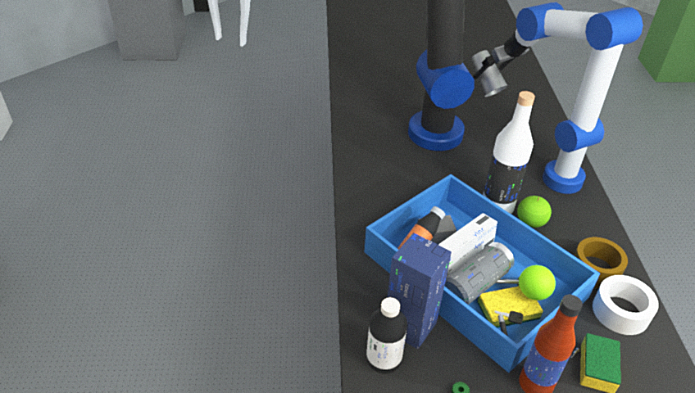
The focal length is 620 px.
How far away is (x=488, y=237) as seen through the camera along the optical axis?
1.274 meters

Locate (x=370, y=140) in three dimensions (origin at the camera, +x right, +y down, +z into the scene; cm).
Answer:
(6.0, -14.4, 160.4)

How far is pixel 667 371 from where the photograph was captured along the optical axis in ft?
3.704

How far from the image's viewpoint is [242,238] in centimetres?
218.1

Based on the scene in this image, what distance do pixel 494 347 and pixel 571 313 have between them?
21.2cm

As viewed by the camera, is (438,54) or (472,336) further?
(438,54)

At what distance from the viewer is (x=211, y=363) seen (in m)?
1.815

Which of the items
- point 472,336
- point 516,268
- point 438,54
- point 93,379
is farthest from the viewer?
point 93,379

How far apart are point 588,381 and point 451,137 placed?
692 millimetres

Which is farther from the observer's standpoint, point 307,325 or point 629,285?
point 307,325

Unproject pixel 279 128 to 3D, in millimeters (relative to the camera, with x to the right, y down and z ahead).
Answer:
(-288, -288, 2657)

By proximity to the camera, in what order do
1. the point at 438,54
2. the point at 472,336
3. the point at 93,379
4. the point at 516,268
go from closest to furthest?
the point at 472,336
the point at 516,268
the point at 438,54
the point at 93,379

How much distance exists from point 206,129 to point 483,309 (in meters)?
1.748

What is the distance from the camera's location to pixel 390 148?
1.582 metres

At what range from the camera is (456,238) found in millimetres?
1231

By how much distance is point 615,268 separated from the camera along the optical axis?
1.244 meters

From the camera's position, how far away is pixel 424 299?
1.049 metres

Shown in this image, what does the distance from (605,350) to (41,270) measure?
5.702 feet

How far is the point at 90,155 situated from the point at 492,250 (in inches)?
72.70

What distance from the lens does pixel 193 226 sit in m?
2.218

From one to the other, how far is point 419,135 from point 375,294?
1.635ft

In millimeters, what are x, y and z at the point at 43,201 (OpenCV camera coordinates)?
(-1116, 20, 2285)
